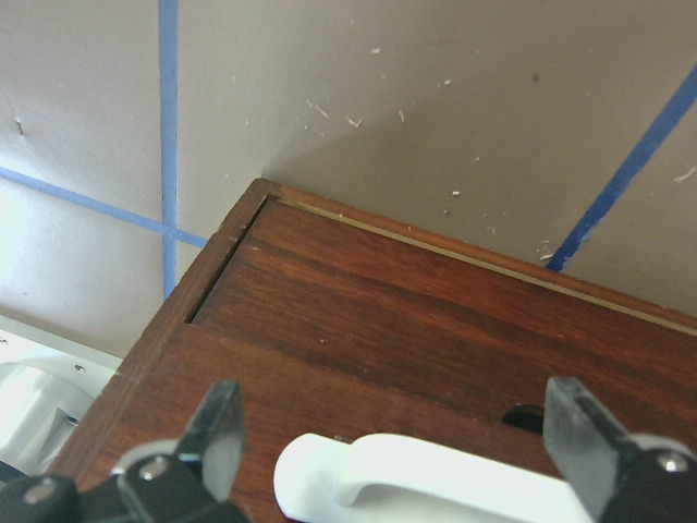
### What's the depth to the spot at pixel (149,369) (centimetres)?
Around 19.6 centimetres.

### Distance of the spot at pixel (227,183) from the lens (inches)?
About 12.3 inches from the camera.

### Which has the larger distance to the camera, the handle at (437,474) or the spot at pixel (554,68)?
Looks like the spot at pixel (554,68).

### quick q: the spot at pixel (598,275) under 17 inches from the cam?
yes

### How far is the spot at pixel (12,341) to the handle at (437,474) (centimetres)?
Roughly 47.2 centimetres.

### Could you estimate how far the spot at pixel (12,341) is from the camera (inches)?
It's 19.0 inches away.

